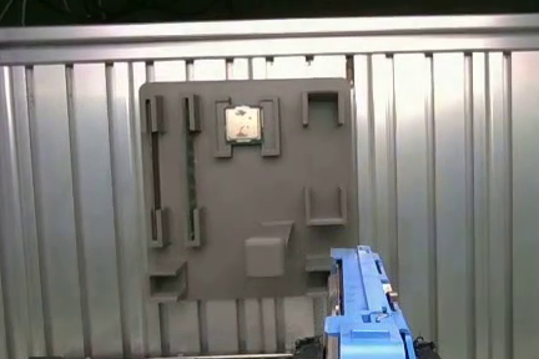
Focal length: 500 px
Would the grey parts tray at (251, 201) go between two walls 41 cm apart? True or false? true
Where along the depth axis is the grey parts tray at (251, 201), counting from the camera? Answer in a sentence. The camera is 49.0 cm from the grey parts tray at (251, 201).
